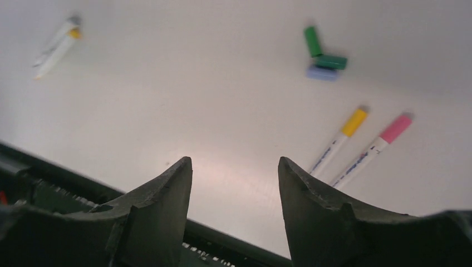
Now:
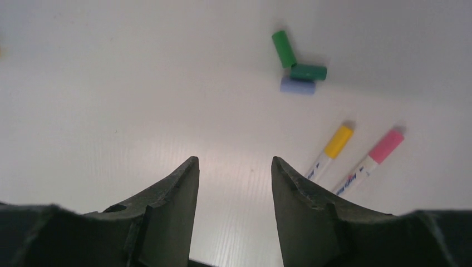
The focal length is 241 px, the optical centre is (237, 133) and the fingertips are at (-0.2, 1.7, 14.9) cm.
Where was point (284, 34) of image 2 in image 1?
[314, 29]
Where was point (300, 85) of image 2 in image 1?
[323, 72]
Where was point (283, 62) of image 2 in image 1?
[310, 52]
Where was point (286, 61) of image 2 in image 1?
[313, 51]
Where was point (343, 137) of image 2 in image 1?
[358, 118]
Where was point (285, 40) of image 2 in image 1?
[314, 35]
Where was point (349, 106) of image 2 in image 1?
[364, 94]
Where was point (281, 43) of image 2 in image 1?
[311, 37]
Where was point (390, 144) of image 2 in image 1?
[399, 126]
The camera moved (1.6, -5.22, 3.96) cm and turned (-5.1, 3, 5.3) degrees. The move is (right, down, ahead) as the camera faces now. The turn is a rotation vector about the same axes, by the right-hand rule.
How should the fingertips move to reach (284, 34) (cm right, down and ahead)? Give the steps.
Same point in image 1: (314, 29)
Lens distortion: small
Without the rotation = (314, 29) rotated by (5.1, -3, -5.3) degrees = (292, -2)
Shift in y = -2 - 34 = -36 px
Pixels from centre = -2 - 133 = -135 px
Depth = (focal length × move down - pixels from centre × move ahead) / shift = (241 × (-5.22) - (-135) × 3.96) / (-36) = (-1258.02 - (-534.6)) / (-36) = -723.42 / (-36) = 20.1 cm
Right of the camera = (x - centre x) × depth / focal length = (284 - 237) × 20.1 / 241 = 3.9 cm
Down from the camera = (y - centre y) × depth / focal length = (34 - 133) × 20.1 / 241 = -8.3 cm
From the fingertips = (right, down, depth) - fingertips = (3.9, -8.3, 20.1) - (-0.2, 1.7, 14.9) = (4.1, -10.0, 5.2) cm
Is that point where the fingertips would close? no
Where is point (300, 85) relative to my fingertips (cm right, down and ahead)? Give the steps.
Same point in image 1: (323, 72)
Lens distortion: small
Without the rotation = (323, 72) rotated by (5.1, -3, -5.3) degrees = (304, 43)
Shift in y = 43 - 85 = -42 px
Pixels from centre = 43 - 133 = -90 px
Depth = (focal length × move down - pixels from centre × move ahead) / shift = (241 × (-5.22) - (-90) × 3.96) / (-42) = (-1258.02 - (-356.4)) / (-42) = -901.62 / (-42) = 21.5 cm
Right of the camera = (x - centre x) × depth / focal length = (300 - 237) × 21.5 / 241 = 5.6 cm
Down from the camera = (y - centre y) × depth / focal length = (85 - 133) × 21.5 / 241 = -4.3 cm
From the fingertips = (right, down, depth) - fingertips = (5.6, -4.3, 21.5) - (-0.2, 1.7, 14.9) = (5.8, -6.0, 6.6) cm
Is that point where the fingertips would close? no
